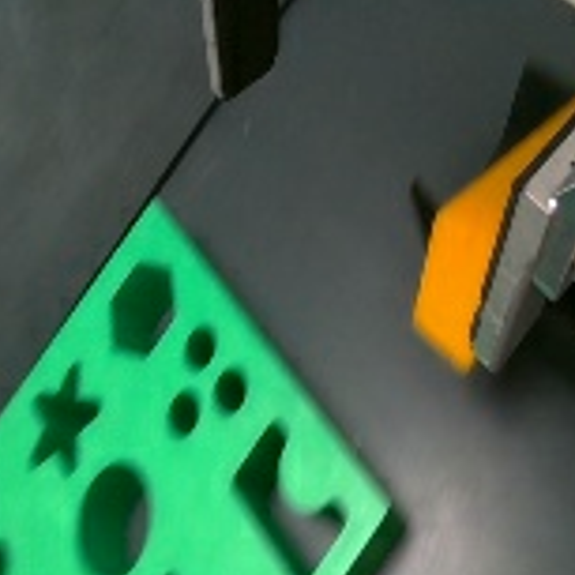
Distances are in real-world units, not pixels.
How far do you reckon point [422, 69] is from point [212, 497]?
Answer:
26.7 cm.
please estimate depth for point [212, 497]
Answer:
33.4 cm.
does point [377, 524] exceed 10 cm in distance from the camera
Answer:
Yes.
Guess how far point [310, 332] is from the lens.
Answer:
39.7 cm.
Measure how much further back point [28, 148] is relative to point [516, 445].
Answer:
12.4 cm.
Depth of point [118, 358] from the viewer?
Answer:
38.7 cm.
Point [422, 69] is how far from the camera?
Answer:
42.4 cm.
